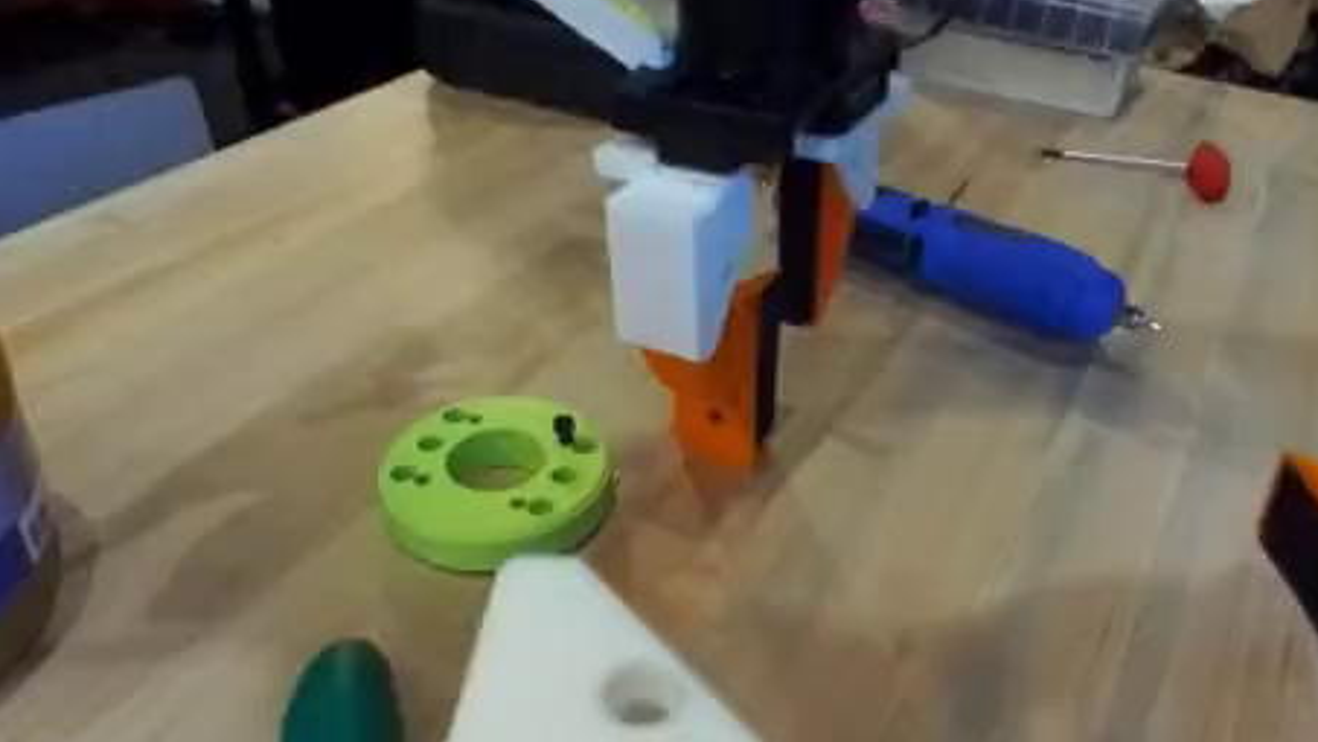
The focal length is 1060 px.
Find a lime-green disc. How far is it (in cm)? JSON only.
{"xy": [498, 464], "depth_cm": 43.3}
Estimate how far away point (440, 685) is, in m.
0.351
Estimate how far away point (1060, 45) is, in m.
0.786
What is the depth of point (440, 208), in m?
0.623
